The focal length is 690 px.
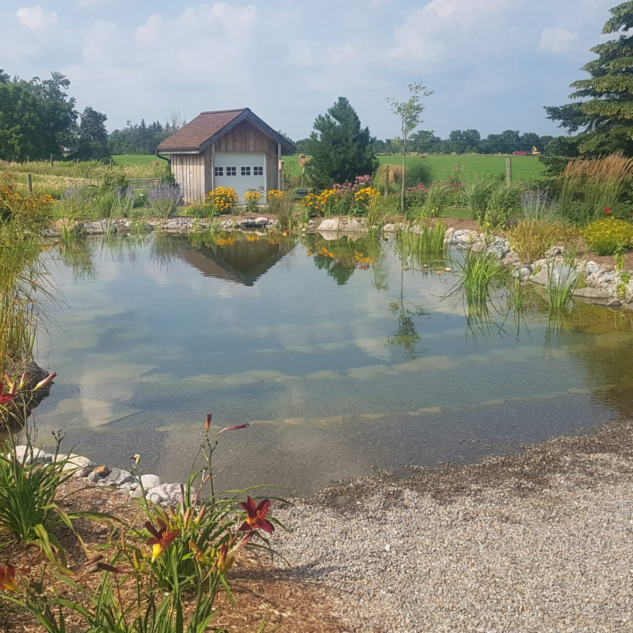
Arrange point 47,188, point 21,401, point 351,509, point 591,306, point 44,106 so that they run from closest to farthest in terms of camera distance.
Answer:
point 351,509 → point 21,401 → point 591,306 → point 47,188 → point 44,106

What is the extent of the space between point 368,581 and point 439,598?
0.32 metres

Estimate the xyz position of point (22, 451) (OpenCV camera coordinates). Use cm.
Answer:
(-191, 87, 456)

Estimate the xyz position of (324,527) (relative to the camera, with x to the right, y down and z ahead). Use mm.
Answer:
(40, 1090, 3696)

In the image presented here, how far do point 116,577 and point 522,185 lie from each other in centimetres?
1707

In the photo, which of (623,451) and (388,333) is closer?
(623,451)

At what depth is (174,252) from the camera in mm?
15766

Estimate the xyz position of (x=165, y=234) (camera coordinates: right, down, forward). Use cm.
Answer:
(-430, -233, 1958)

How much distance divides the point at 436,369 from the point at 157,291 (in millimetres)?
5612

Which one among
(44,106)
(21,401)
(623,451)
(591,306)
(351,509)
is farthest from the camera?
(44,106)

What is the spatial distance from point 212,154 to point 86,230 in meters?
6.73

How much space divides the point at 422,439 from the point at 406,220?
14844 millimetres

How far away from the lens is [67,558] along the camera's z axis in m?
3.01

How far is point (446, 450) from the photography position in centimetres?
496

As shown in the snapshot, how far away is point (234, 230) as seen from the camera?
69.0 feet

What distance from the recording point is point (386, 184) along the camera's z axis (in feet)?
75.8

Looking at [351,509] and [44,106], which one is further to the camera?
[44,106]

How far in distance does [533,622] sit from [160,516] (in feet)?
5.00

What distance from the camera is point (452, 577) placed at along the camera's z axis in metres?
3.16

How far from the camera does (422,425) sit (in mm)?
5460

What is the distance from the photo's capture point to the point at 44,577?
274 cm

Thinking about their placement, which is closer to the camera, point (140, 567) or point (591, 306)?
point (140, 567)

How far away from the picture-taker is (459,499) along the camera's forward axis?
13.4 feet
